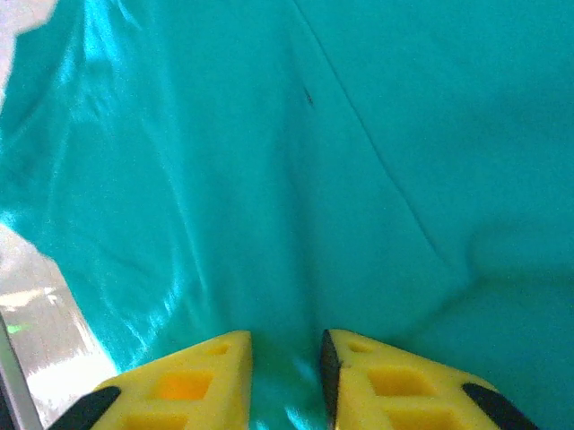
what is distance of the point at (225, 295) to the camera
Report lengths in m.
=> 0.109m.
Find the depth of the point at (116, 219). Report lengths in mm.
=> 144mm.
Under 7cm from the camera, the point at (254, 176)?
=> No.
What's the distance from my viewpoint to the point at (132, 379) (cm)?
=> 6.6cm.
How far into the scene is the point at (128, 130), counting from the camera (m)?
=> 0.140m.
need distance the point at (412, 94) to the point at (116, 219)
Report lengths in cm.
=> 12.0cm.
